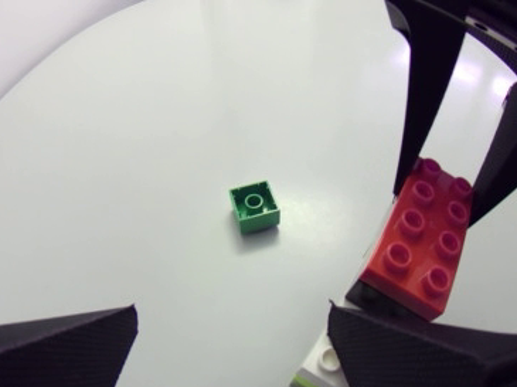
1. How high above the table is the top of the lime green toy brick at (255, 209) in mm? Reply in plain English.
The top of the lime green toy brick at (255, 209) is 23 millimeters above the table.
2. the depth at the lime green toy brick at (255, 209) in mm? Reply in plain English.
The lime green toy brick at (255, 209) has a depth from the camera of 240 millimeters.
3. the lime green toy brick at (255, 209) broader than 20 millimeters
yes
